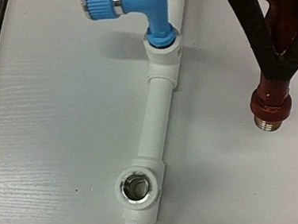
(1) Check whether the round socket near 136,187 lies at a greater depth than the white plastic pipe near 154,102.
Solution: No.
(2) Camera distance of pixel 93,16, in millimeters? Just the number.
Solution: 220
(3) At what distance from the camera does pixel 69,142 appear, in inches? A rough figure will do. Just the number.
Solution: 11
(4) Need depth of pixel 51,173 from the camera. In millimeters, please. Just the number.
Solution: 262
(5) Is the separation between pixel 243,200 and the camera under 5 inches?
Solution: No.
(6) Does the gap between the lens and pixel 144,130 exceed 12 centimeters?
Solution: Yes.
